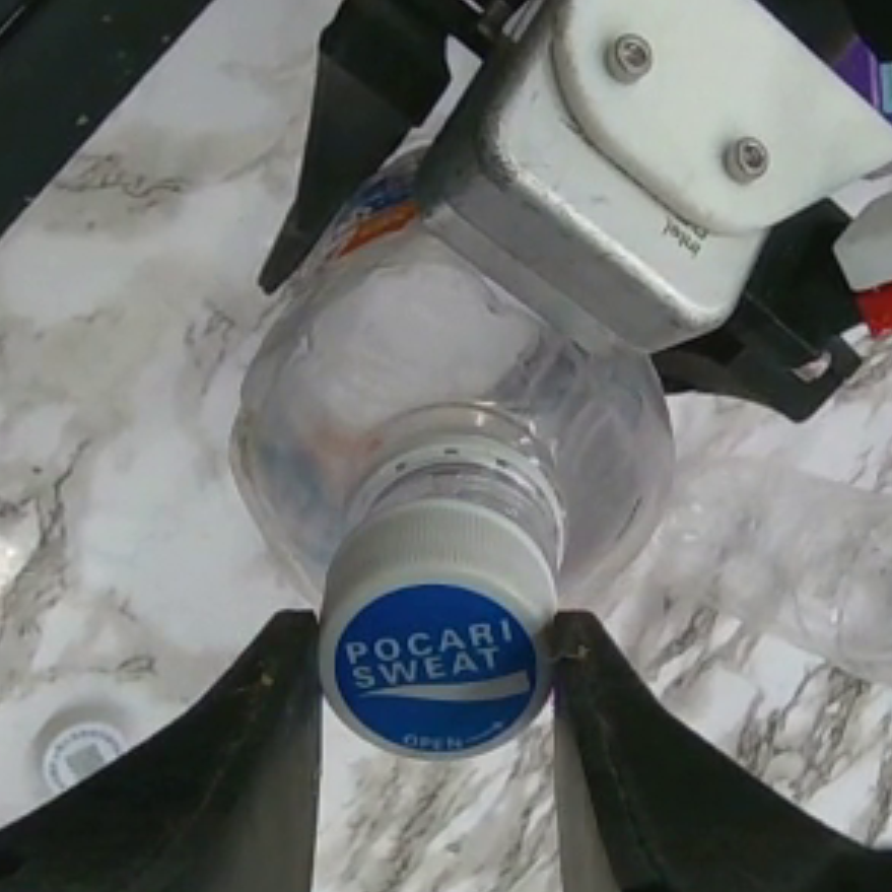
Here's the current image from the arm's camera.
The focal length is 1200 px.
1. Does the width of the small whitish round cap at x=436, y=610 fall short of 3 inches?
yes
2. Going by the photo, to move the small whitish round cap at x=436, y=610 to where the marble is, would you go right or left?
left
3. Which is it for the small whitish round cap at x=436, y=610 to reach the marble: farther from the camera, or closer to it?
farther
